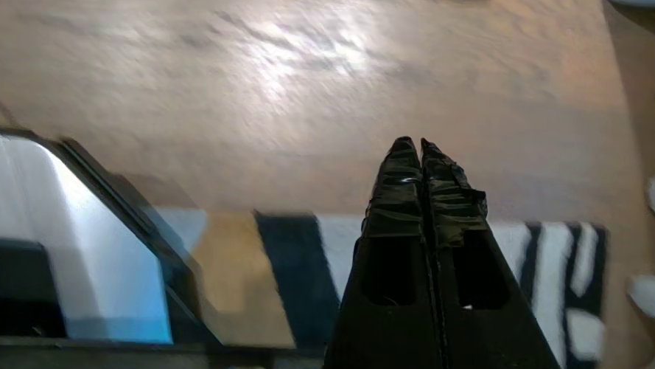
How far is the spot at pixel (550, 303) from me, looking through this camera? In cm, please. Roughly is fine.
Approximately 75 centimeters
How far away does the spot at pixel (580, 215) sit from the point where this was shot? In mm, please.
Approximately 758 millimeters
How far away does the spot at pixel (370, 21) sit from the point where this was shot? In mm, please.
Approximately 720 millimeters
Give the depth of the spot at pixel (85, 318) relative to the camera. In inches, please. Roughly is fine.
Approximately 18 inches
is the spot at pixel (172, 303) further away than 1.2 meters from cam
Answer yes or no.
No
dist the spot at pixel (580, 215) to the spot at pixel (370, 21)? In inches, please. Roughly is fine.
Approximately 19 inches
